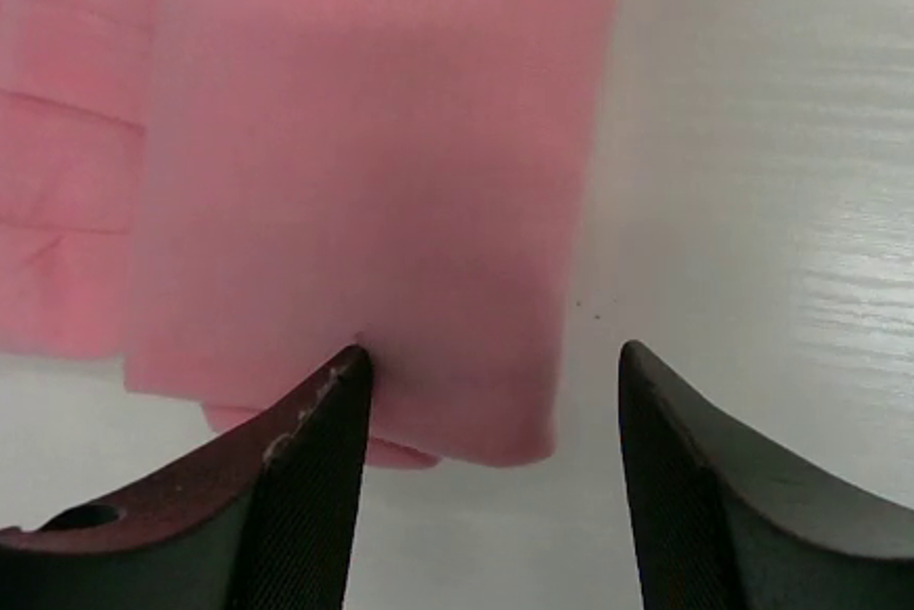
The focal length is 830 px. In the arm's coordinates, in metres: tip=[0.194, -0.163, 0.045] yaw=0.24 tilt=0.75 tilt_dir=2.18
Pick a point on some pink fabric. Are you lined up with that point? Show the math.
Pink fabric: at (225, 93)
Where the gripper would land, going straight down: (486, 361)
Error right in the picture ≈ -0.046 m
Error up in the picture ≈ 0.048 m
Picture right, in the arm's axes = (cos(yaw), sin(yaw)) = (cos(0.24), sin(0.24)) = (0.971, 0.238)
Picture up, in the arm's axes = (-sin(yaw), cos(yaw)) = (-0.238, 0.971)
Move = error right × picture right + error up × picture up = -0.046 × (0.971, 0.238) + 0.048 × (-0.238, 0.971) = (-0.056, 0.036) m
Target = tip + move = (0.194, -0.163) + (-0.056, 0.036) = (0.138, -0.127) m
Length of the move = √((-0.056)² + 0.036²) = 0.067 m
Lined up (within 0.02 m)? 0.067 ≥ 0.02, so no
